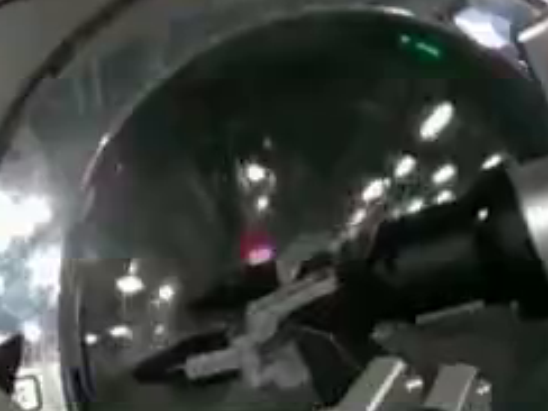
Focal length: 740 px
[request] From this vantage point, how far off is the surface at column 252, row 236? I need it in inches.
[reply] 22 inches or so.
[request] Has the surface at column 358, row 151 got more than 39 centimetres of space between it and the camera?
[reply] yes
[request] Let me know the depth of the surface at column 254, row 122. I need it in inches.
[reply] 22 inches.
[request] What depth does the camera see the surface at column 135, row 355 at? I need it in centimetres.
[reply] I'd say 50 centimetres.
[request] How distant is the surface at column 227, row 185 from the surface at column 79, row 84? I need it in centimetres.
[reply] The distance is about 13 centimetres.
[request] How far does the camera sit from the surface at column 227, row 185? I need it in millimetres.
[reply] The depth is 547 millimetres.
